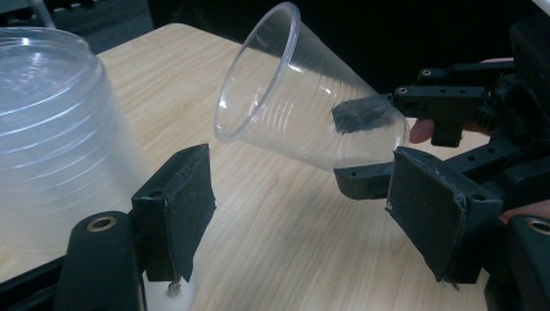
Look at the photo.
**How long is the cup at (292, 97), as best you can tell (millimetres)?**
around 87 mm

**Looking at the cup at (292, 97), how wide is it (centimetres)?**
around 5.8 cm

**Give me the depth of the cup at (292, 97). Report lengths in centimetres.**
around 11.9 cm

